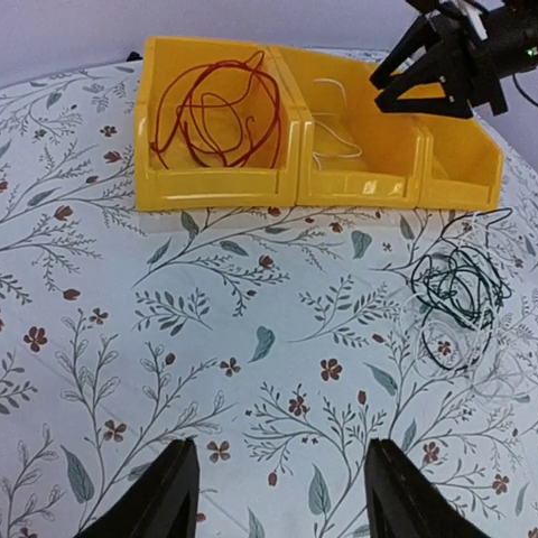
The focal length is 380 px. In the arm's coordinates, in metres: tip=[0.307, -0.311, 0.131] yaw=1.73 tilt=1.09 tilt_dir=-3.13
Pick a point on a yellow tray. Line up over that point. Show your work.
Yellow tray: pixel (405, 161)
Going straight down, the gripper lands at: (221, 479)
Gap right in the image ~ 0.137 m
Gap up in the image ~ 0.256 m
Image right, in the arm's axes = (cos(yaw), sin(yaw)) = (cos(1.73), sin(1.73)) = (-0.159, 0.987)
Image up, in the arm's axes = (-sin(yaw), cos(yaw)) = (-0.987, -0.159)
Move = gap right * image right + gap up * image up = 0.137 * (-0.159, 0.987) + 0.256 * (-0.987, -0.159) = (-0.274, 0.095) m
New position = tip + move = (0.307, -0.311) + (-0.274, 0.095) = (0.033, -0.216) m
Distance to move = sqrt((-0.274)**2 + 0.095**2) = 0.290 m
Lined up before moving (within 0.02 m)? 0.290 >= 0.02, so no
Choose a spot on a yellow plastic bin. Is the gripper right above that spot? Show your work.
Yellow plastic bin: pixel (181, 185)
Going straight down, the gripper lands at: (221, 479)
Gap right in the image ~ -0.049 m
Gap up in the image ~ 0.184 m
Image right, in the arm's axes = (cos(yaw), sin(yaw)) = (cos(1.73), sin(1.73)) = (-0.159, 0.987)
Image up, in the arm's axes = (-sin(yaw), cos(yaw)) = (-0.987, -0.159)
Move = gap right * image right + gap up * image up = -0.049 * (-0.159, 0.987) + 0.184 * (-0.987, -0.159) = (-0.174, -0.078) m
New position = tip + move = (0.307, -0.311) + (-0.174, -0.078) = (0.133, -0.389) m
Distance to move = sqrt((-0.174)**2 + (-0.078)**2) = 0.191 m
Lined up (within 0.02 m)? 0.191 >= 0.02, so no
